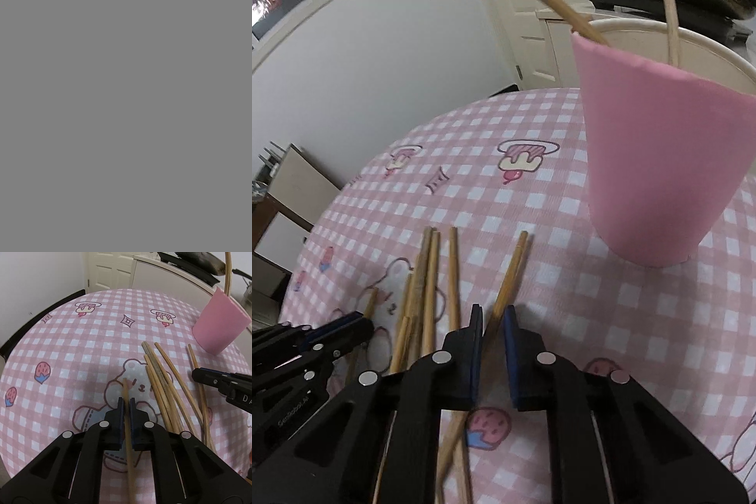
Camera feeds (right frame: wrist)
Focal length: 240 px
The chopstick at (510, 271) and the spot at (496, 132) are 143 millimeters apart.
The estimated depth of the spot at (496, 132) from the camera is 207 millimeters.
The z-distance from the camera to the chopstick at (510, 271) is 136 millimeters.
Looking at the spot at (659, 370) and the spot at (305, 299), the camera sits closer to the spot at (659, 370).
